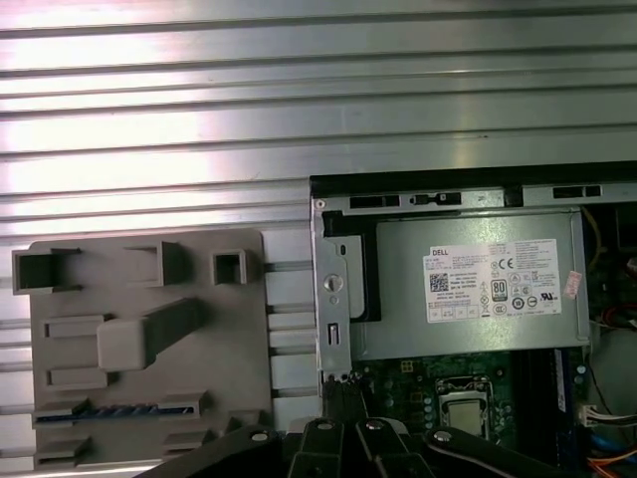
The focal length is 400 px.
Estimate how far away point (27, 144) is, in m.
0.377
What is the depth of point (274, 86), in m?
0.381
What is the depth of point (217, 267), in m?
0.334
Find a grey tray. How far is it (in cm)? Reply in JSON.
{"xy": [240, 340], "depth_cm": 36.8}
